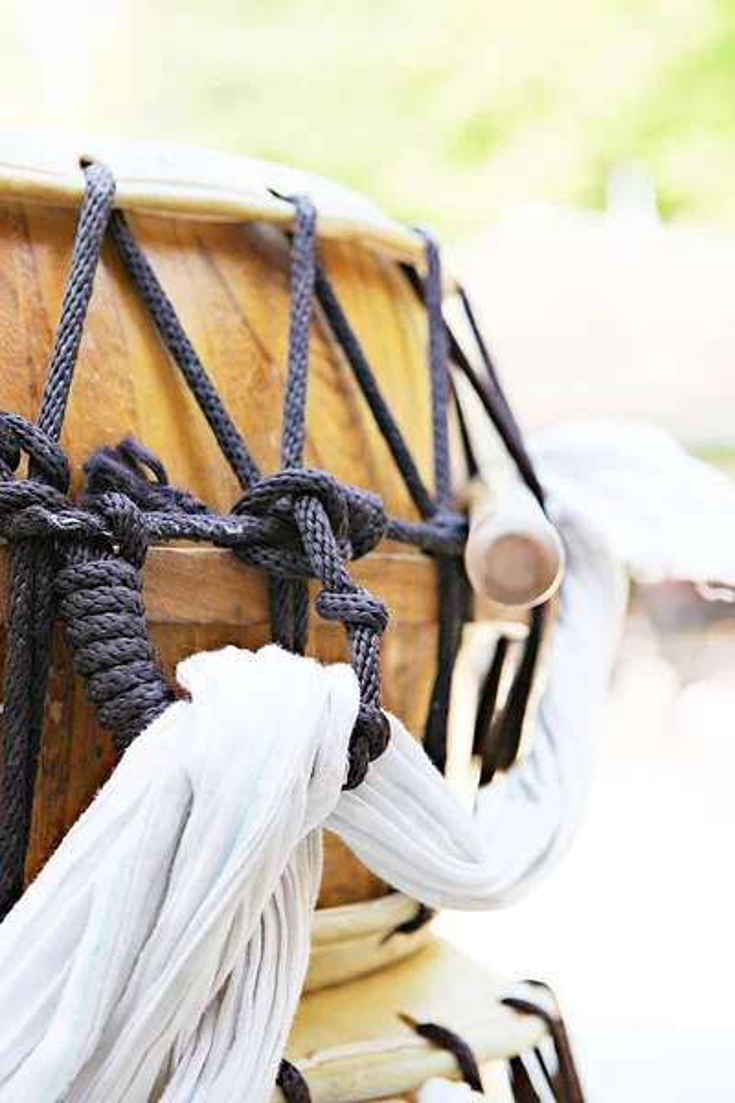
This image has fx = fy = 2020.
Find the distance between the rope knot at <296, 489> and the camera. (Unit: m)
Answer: About 0.725 m
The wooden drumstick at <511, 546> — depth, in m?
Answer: About 0.793 m
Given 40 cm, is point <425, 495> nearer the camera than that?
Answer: No
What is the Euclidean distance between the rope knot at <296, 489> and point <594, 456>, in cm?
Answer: About 24.3 cm
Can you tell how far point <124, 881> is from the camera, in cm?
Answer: About 63.6 cm
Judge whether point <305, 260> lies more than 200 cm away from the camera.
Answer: No
